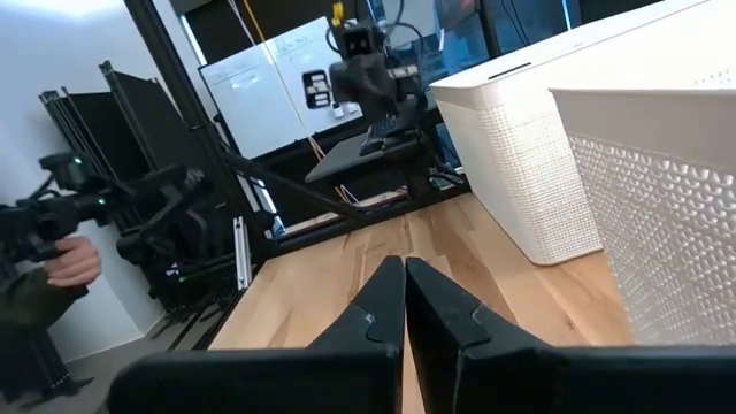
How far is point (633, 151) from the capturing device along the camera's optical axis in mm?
143

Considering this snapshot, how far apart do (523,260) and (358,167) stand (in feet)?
2.629

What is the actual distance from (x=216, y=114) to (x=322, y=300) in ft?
11.262

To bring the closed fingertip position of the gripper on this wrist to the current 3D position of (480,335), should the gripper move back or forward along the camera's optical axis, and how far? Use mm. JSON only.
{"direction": "back", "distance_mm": 47}

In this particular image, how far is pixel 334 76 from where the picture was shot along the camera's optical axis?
20.73 inches

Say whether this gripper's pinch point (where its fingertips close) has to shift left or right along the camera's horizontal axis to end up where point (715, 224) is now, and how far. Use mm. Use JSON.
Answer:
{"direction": "right", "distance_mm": 98}

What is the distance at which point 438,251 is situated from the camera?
1.770 ft

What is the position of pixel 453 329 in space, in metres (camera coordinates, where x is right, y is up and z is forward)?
(0.014, -0.021, 0.064)

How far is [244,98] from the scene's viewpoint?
3.459m

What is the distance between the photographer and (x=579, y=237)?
15.77 inches

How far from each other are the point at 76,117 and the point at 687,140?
3425mm

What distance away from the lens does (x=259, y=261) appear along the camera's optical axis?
0.798 meters

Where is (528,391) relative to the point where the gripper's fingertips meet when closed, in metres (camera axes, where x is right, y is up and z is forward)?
(0.006, -0.001, -0.070)

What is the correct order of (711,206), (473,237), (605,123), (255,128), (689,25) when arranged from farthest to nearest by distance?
(255,128), (473,237), (689,25), (605,123), (711,206)

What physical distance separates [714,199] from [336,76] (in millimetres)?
476

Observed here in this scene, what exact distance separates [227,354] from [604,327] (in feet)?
1.178

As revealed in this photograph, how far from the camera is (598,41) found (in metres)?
0.327

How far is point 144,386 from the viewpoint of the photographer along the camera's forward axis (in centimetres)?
3.6

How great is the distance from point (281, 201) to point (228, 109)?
119.93 inches

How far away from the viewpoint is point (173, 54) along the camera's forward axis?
27.03 inches

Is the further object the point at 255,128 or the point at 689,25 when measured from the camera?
the point at 255,128

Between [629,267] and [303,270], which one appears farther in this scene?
[303,270]

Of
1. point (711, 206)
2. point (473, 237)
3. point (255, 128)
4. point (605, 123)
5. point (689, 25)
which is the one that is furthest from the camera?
point (255, 128)

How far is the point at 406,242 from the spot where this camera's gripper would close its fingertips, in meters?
0.505

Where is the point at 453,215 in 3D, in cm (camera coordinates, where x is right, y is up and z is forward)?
(14.2, -1.2, 63.9)

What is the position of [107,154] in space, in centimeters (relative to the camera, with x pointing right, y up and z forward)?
(-196.5, 40.2, 274.7)

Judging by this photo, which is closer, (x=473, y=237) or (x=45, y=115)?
(x=473, y=237)
